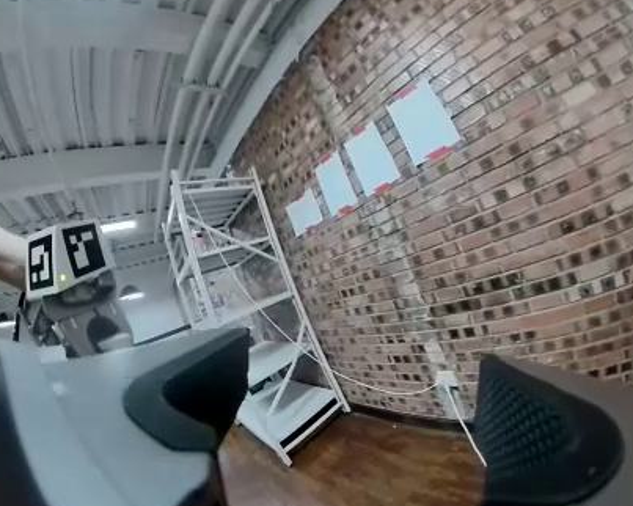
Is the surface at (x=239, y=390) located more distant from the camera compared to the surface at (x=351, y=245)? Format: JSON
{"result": false}
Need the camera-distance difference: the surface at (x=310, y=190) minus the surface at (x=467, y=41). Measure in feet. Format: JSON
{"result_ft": 2.7}
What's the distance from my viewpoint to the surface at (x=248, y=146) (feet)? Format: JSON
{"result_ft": 6.0}
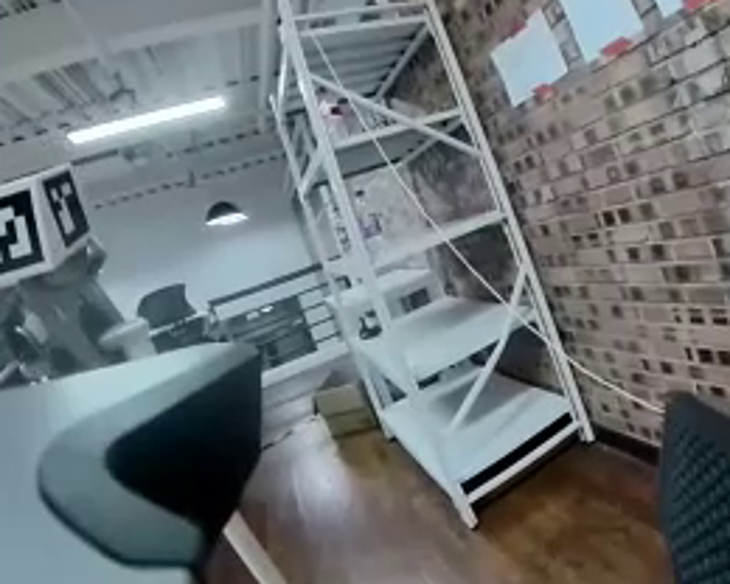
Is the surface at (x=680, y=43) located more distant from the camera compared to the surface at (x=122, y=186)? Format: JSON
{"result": false}
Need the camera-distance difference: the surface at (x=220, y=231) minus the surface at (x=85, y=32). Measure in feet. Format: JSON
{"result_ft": 12.0}
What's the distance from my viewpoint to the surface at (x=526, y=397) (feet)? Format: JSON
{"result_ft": 6.1}
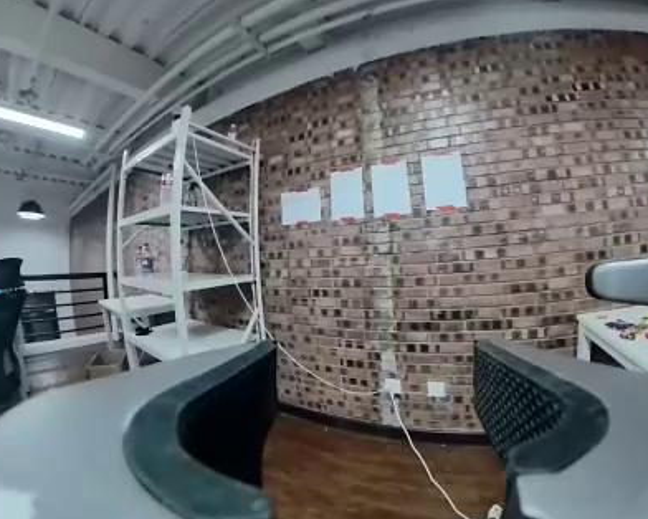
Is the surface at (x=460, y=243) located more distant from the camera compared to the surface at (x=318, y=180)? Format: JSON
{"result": false}
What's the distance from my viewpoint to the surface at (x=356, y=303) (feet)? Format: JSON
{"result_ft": 4.7}
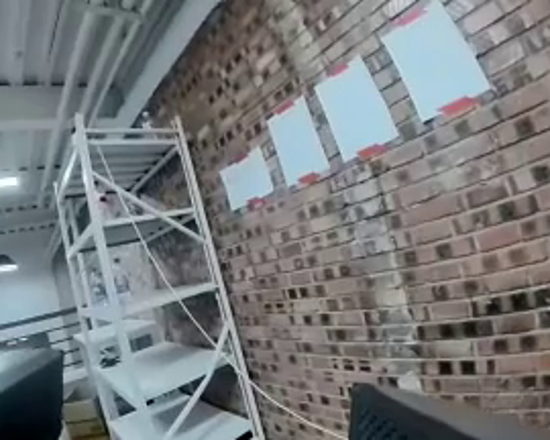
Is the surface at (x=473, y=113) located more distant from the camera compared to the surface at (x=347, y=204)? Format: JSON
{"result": false}
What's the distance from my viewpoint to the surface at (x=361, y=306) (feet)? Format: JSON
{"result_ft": 3.6}
